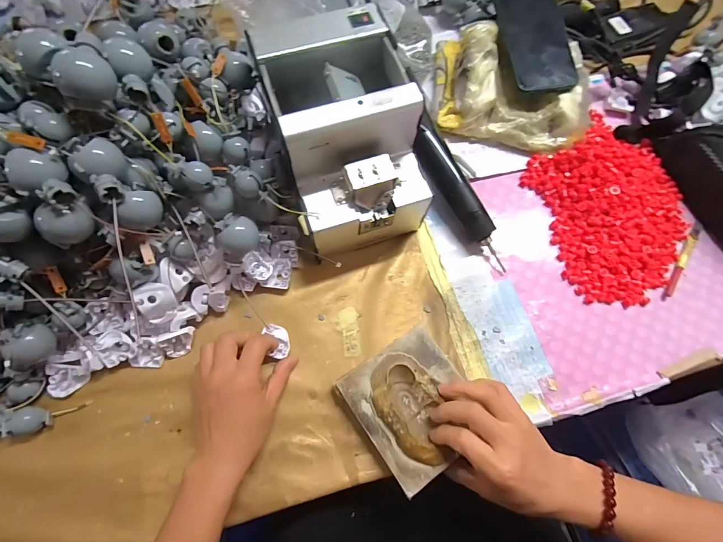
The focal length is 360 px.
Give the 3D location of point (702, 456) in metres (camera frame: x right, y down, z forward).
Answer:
(0.682, 0.373, 0.710)

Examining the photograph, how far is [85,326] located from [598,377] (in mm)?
517

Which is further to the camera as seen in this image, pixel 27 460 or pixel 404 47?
pixel 404 47

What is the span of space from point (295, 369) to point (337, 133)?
0.761ft

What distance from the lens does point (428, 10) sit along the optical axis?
561 millimetres

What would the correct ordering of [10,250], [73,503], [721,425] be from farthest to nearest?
1. [721,425]
2. [73,503]
3. [10,250]

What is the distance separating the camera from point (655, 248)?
41.6cm

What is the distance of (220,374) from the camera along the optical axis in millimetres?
313

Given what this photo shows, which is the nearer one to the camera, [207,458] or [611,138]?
[207,458]

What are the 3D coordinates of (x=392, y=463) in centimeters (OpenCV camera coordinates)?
(2.7, 17.2, 31.6)

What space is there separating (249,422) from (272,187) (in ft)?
0.714

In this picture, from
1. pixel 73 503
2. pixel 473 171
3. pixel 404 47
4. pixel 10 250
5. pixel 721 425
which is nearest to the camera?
pixel 10 250

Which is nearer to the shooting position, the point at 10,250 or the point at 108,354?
the point at 10,250

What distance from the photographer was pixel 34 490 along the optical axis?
1.085 ft

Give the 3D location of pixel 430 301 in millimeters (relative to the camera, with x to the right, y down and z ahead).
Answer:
(76, 34, 393)

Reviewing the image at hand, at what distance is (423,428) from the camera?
1.085ft

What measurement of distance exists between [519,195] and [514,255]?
0.289ft

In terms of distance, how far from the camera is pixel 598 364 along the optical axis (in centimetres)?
37.9

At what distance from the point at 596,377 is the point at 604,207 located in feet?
0.649

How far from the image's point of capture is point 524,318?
39.0cm

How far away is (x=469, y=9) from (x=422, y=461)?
606 mm

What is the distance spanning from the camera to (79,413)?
1.149 feet

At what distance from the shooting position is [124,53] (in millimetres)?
288
